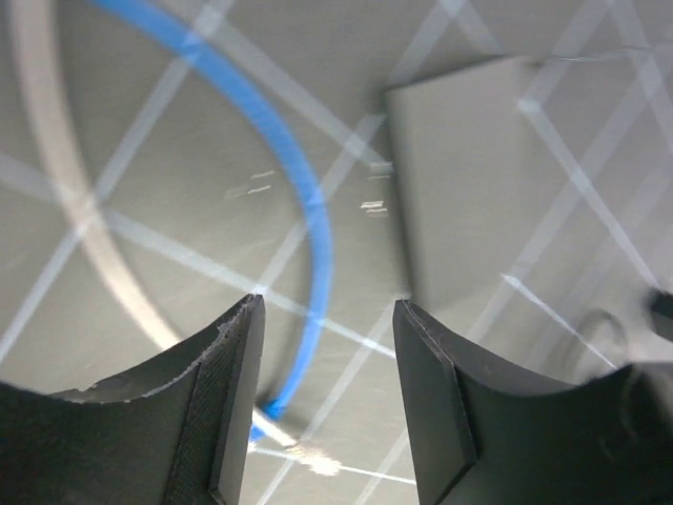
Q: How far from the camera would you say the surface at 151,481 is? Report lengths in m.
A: 0.063 m
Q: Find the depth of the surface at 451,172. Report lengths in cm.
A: 26.2 cm
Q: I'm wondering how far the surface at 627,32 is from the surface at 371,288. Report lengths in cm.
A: 29.3 cm
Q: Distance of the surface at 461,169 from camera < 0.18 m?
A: no
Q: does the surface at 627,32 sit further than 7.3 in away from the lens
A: yes
